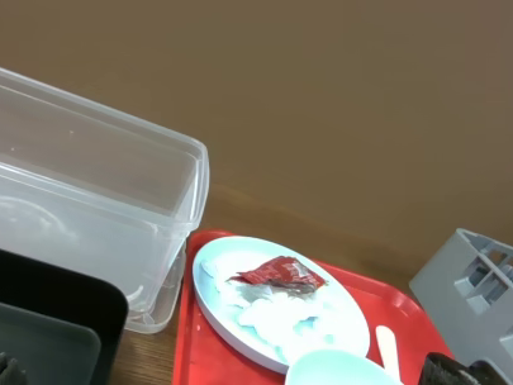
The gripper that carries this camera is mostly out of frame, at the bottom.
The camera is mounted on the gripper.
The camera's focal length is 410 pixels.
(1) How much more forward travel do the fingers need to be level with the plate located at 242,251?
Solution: approx. 33.1 centimetres
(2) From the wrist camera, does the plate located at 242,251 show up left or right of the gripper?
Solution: right
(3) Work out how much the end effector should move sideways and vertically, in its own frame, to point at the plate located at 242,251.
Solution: right: 2.2 centimetres / down: 15.1 centimetres
